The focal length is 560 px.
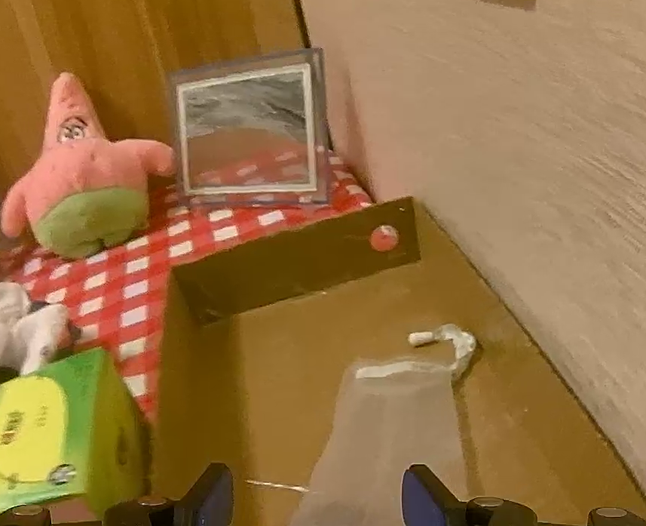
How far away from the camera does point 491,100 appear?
0.279 metres

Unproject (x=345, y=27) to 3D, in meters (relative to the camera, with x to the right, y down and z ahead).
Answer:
(0.023, -0.240, 0.539)

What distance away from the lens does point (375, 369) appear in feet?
1.174

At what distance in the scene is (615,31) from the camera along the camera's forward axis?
6.38 inches

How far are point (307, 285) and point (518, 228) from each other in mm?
231

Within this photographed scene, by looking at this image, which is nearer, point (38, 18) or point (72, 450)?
point (72, 450)

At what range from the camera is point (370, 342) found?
0.419 m

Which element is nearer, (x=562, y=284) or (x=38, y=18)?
(x=562, y=284)

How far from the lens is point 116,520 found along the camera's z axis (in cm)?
8.7

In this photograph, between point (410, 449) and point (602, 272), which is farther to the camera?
point (410, 449)

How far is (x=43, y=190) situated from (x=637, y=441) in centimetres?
66.3

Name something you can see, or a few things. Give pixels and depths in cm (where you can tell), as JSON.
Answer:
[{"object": "white mesh pouch", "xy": [384, 462]}, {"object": "shallow cardboard box", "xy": [297, 273], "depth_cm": 48.2}]

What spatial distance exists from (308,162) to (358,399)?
343 millimetres

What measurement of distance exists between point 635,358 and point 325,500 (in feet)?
0.567

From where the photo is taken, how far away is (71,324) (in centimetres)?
46.1

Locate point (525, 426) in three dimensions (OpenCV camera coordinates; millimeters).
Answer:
(123, 97, 317)

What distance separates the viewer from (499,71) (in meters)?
0.260

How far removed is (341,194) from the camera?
2.145ft
